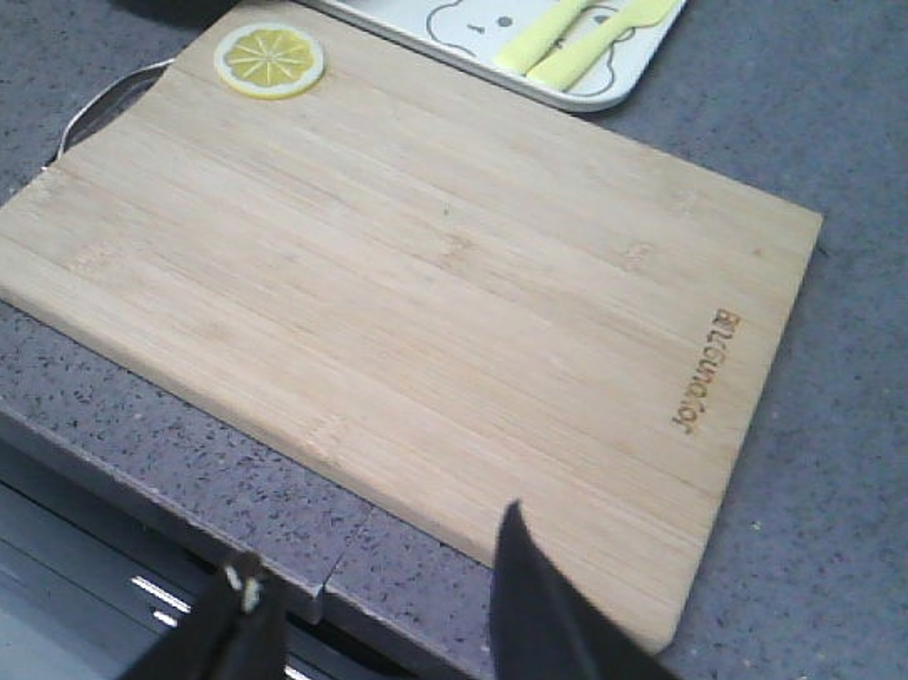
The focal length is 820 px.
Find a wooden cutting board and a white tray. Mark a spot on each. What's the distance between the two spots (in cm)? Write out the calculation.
Wooden cutting board: at (460, 296), depth ≈ 36.3 cm
White tray: at (460, 32), depth ≈ 48.2 cm
Difference across the image ≈ 16.6 cm
Depth difference = 48.2 − 36.3 = 11.9 cm
Total distance = √(difference across the image² + depth difference²) = √(16.6² + 11.9²) = 20.4 cm
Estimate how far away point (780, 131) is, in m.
0.457
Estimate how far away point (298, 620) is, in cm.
38.8
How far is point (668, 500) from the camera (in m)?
0.315
